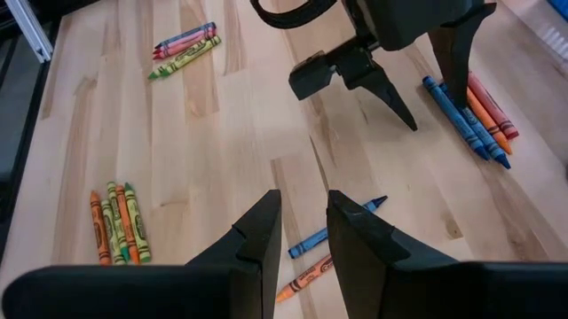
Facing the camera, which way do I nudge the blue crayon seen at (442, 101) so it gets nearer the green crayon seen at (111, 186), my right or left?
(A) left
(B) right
B
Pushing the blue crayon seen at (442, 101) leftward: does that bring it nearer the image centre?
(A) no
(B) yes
B
